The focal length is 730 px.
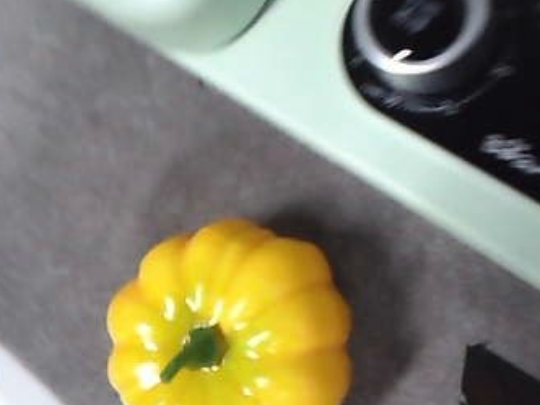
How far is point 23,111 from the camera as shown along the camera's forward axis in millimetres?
324

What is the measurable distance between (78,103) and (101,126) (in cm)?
1.6

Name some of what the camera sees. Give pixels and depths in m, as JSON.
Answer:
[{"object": "pumpkin", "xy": [228, 348], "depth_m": 0.222}]

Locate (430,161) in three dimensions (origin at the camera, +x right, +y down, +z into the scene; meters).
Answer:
(0.043, -0.011, 0.202)

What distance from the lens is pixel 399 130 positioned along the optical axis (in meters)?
0.206

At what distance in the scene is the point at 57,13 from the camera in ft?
1.064

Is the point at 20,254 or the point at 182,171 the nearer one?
the point at 182,171

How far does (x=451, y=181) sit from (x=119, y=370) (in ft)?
0.388

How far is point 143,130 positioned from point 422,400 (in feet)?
0.492

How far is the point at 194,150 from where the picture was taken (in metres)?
0.292

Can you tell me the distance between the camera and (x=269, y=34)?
0.225m

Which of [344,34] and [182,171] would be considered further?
[182,171]

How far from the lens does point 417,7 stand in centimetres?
18.9

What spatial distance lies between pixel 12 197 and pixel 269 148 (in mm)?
122

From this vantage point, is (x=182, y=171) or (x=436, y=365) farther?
(x=182, y=171)

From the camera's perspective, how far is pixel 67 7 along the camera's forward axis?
0.323 m

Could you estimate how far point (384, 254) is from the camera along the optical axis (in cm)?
26.0

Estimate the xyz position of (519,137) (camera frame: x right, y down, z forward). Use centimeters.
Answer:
(6.4, -1.7, 19.5)
